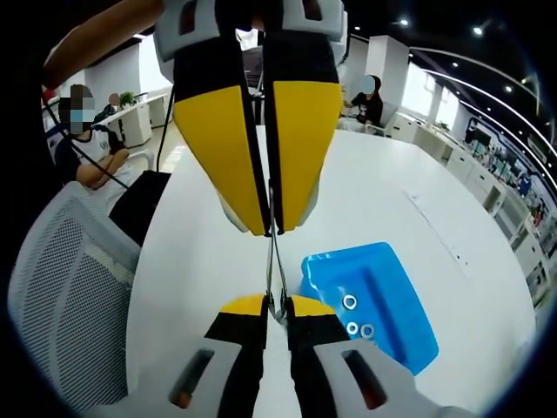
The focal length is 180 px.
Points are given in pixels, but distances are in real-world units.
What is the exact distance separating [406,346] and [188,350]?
9.29 inches

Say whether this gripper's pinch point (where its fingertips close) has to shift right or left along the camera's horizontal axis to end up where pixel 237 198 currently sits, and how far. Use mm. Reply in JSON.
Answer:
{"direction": "left", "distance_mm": 17}

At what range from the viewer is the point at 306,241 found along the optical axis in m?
0.270

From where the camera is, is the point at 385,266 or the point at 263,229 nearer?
the point at 263,229

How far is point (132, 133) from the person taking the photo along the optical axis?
225.0 cm

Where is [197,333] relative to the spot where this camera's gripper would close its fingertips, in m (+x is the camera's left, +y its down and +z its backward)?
(0.094, 0.072, -0.032)

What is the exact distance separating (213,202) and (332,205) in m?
0.221

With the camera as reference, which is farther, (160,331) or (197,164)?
(197,164)

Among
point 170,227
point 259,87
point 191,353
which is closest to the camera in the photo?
point 191,353

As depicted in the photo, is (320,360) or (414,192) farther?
(414,192)

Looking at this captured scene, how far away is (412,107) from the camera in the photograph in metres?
3.195

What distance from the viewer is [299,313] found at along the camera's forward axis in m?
0.081

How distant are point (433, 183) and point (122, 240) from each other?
2.786ft

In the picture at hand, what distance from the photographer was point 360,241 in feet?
0.903

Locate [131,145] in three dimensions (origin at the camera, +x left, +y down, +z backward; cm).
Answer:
(269.9, -122.9, -238.9)

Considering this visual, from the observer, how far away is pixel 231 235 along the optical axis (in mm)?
267

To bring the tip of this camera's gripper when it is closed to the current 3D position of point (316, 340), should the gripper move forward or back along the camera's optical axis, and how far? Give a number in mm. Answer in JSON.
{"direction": "back", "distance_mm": 65}

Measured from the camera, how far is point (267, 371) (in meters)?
0.136

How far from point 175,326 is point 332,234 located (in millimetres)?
257

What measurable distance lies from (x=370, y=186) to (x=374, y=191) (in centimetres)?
1.6

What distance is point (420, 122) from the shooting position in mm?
2226

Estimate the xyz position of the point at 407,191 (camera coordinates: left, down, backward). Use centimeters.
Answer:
(-34.8, -6.0, -41.1)

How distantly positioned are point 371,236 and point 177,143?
294.5cm

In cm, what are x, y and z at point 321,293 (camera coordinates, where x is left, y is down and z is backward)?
(-5.1, 9.9, -20.6)

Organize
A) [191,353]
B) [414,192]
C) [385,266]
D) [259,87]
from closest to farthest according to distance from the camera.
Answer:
[191,353]
[385,266]
[414,192]
[259,87]

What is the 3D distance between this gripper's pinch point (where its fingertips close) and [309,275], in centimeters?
5.2

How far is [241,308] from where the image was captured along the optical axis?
84 millimetres
